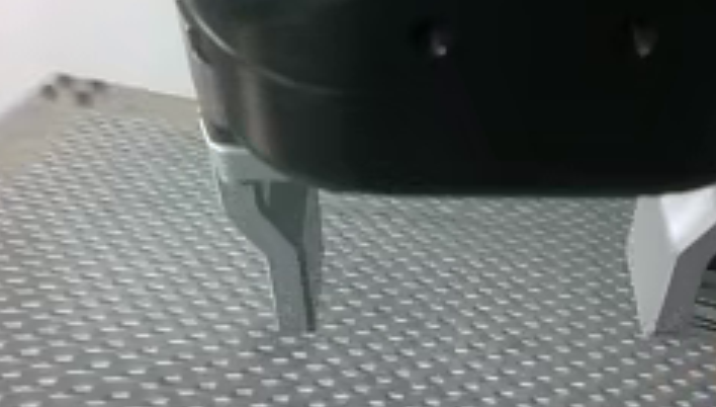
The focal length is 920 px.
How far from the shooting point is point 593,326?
57.3cm

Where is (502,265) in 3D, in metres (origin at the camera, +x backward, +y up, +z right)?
(-0.628, -0.043, 0.099)

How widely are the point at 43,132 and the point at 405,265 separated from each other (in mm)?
323

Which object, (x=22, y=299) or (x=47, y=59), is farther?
(x=47, y=59)

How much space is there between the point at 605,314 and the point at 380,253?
156mm

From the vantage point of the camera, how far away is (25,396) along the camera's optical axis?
1.585 ft

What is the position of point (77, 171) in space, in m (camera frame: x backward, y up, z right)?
(-0.698, 0.023, -0.206)

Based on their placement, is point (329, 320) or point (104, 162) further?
point (104, 162)

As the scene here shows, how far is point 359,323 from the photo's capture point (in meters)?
0.558

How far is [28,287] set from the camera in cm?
56.8

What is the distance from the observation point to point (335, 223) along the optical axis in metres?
0.662

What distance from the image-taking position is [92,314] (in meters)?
0.547

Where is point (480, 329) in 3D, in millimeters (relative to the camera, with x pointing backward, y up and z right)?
(-563, -78, 76)

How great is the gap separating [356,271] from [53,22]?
92.9 cm

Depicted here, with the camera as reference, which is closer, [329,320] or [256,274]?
[329,320]

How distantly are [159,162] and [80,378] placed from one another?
0.255 metres

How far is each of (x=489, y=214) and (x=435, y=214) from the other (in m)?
0.042

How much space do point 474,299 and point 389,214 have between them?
0.380ft

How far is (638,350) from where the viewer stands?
554 mm

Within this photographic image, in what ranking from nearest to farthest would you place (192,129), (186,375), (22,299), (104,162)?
(186,375) → (22,299) → (104,162) → (192,129)

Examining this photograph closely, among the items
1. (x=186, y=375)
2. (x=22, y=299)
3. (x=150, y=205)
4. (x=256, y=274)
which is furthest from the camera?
(x=150, y=205)

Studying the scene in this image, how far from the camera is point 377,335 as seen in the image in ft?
1.801

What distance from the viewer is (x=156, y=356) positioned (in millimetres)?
518
